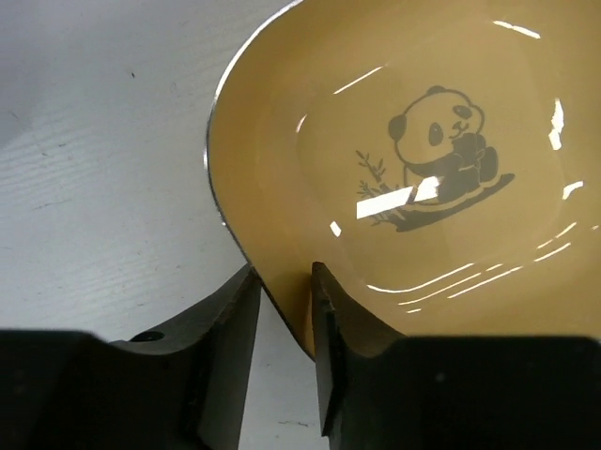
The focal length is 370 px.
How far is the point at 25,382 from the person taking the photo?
0.103ft

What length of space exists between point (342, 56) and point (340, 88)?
0.036ft

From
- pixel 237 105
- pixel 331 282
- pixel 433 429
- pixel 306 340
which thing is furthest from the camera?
pixel 306 340

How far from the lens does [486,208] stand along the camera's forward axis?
0.149m

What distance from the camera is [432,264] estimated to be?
0.515 feet

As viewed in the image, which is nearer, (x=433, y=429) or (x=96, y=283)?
(x=433, y=429)

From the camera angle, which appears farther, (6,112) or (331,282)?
(6,112)

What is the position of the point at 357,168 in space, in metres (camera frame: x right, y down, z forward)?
(0.022, -0.025, 0.146)

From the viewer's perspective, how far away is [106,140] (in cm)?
14.8

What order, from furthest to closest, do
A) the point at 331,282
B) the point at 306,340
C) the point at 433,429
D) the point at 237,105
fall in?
the point at 306,340 > the point at 237,105 > the point at 331,282 > the point at 433,429

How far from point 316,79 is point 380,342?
0.338 feet

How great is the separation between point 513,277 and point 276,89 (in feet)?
0.412

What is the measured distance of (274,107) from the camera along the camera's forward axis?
141 millimetres

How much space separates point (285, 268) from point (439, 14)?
0.113 meters

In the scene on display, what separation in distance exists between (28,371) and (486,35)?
157mm

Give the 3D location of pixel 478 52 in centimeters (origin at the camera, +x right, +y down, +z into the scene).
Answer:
(6.4, -6.5, 13.2)

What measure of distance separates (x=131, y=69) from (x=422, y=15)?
0.357 ft

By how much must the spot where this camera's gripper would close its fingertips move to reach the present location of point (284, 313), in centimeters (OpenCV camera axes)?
(-0.1, 2.1, 1.7)

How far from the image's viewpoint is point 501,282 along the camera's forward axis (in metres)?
0.157

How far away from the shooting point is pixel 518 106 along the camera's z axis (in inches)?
5.39

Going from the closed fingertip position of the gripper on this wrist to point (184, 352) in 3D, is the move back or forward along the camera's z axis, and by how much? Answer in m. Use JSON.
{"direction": "back", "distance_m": 0.090}

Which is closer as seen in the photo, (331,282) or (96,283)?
(331,282)

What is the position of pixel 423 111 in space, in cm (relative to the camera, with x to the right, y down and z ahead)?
(4.6, -4.5, 13.9)

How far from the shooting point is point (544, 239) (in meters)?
0.151

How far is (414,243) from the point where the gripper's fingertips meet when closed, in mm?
55

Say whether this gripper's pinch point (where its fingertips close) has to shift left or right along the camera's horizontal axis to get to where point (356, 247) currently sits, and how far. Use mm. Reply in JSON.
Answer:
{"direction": "right", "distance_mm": 30}

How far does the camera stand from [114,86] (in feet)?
0.463
